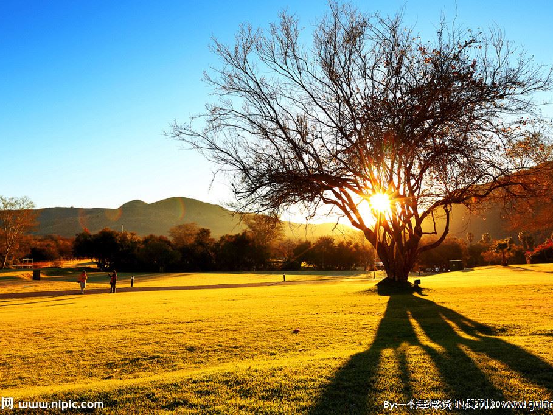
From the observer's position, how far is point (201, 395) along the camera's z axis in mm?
5196

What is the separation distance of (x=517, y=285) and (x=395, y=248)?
19.8 ft

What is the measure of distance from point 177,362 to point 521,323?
8116 mm

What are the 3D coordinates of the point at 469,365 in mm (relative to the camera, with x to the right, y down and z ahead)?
(2809, 2299, 5904)

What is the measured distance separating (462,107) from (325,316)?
9090mm

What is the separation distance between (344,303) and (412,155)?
6453mm

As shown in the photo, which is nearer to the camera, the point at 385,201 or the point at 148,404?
the point at 148,404

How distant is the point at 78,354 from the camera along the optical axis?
8347mm

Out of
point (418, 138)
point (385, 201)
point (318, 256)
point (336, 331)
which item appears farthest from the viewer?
point (318, 256)

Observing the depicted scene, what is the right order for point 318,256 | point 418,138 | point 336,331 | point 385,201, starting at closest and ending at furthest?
1. point 336,331
2. point 418,138
3. point 385,201
4. point 318,256

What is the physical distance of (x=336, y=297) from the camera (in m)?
18.3

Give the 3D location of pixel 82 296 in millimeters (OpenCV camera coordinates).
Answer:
(-11690, 5372, 24447)

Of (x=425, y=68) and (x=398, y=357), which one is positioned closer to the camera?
(x=398, y=357)

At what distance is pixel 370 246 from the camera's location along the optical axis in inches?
2531

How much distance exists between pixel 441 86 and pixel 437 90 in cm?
38

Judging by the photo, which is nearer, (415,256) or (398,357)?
(398,357)

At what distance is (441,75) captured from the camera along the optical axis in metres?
15.0

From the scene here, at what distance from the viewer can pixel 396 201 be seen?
17.9 meters

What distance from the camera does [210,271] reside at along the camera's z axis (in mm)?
61664

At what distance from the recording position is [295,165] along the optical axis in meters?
18.0

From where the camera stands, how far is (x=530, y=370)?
18.5 feet

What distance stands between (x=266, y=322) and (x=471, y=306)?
7.31 m

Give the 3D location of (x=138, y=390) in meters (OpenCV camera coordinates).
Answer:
(-1.85, 2.46, 5.44)
